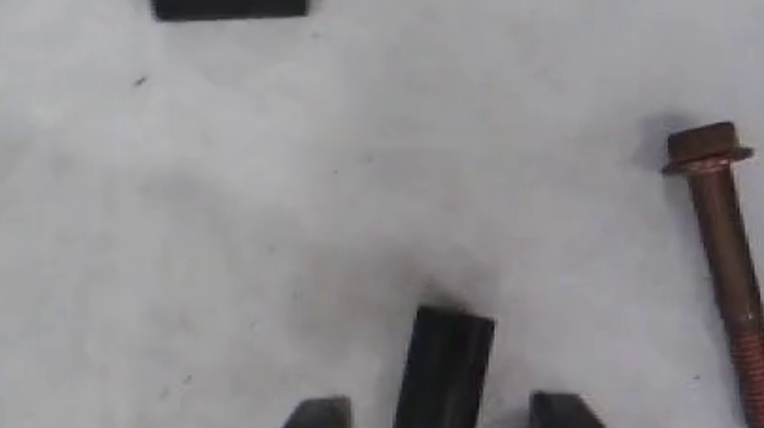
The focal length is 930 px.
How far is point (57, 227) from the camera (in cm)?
20.8
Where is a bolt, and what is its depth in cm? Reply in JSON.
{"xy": [702, 153], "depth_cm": 21.6}
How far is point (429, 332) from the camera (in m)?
0.203
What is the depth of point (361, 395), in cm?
21.4
